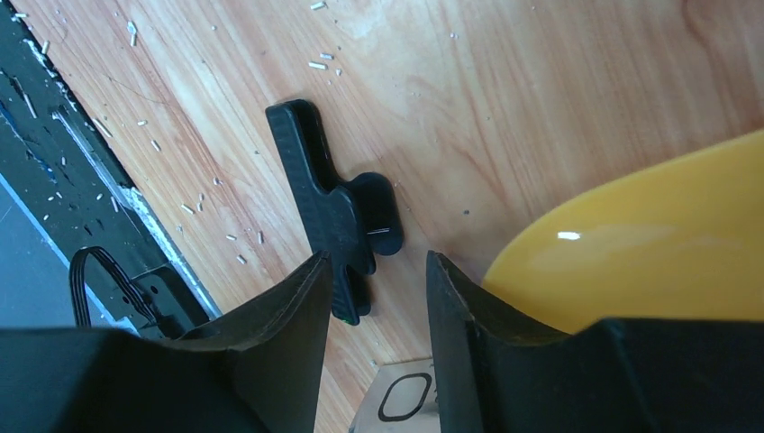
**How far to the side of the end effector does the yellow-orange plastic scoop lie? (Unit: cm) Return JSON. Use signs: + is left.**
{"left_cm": -8.7}

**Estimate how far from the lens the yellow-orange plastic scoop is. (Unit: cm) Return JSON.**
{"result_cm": 11.5}

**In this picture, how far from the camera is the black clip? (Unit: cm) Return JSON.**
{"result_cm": 14.6}

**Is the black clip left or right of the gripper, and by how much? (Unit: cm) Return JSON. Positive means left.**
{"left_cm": 0.5}

